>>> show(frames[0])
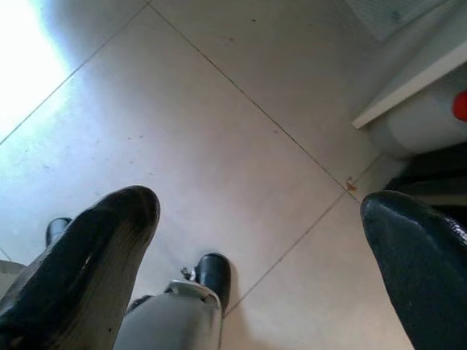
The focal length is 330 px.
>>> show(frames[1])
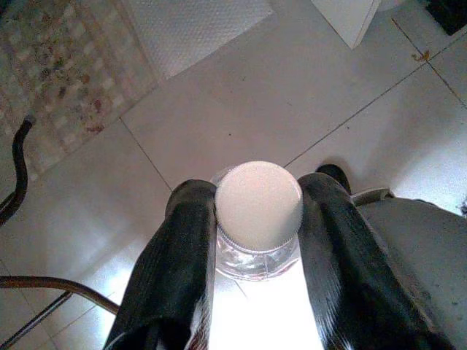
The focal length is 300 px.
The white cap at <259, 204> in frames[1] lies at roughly 8.8 cm from the camera.
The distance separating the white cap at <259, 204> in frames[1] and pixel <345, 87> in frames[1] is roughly 57.9 cm.
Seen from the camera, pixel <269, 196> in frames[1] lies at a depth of 8.9 cm.
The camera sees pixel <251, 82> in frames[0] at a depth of 67.4 cm.
